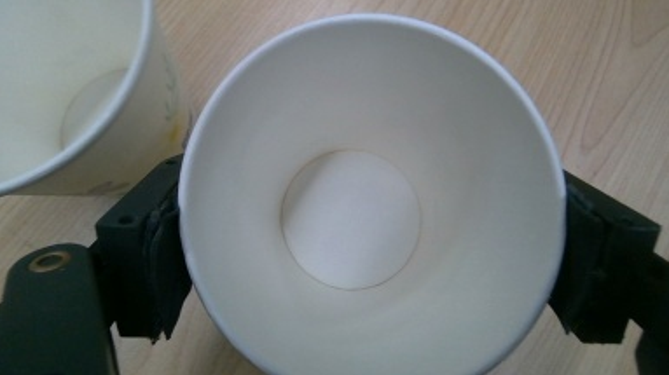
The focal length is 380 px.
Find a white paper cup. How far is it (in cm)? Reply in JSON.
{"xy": [372, 182], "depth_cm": 13.8}
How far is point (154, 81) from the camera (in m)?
0.086
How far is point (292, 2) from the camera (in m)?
0.169
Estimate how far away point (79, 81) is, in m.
0.152
